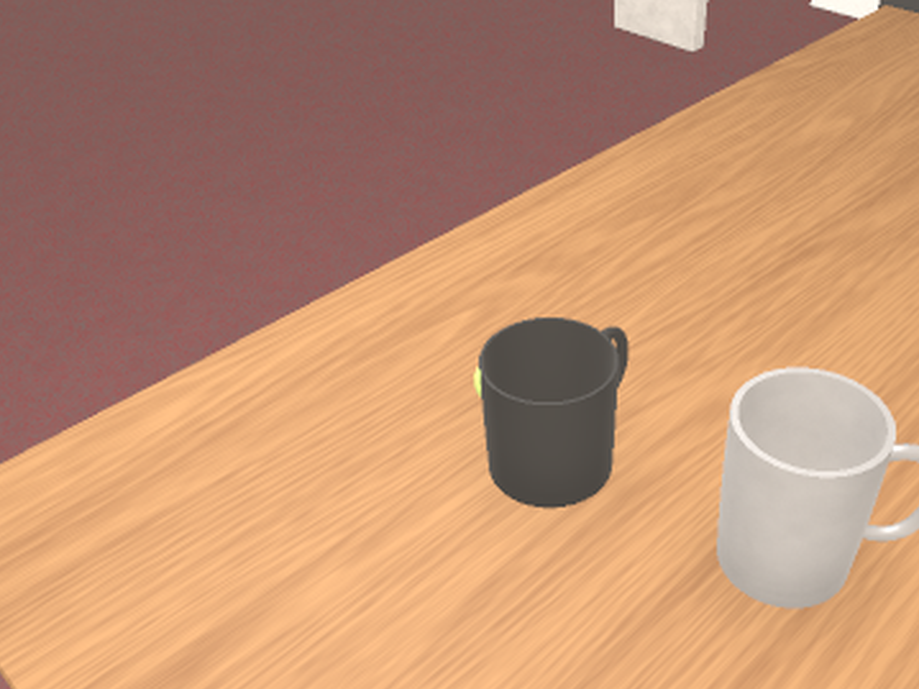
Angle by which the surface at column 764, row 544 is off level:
88°
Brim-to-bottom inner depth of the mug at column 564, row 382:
9.8 cm
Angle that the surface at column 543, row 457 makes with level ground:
89°
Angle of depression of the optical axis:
38°
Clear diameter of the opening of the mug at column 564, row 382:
9.2 cm
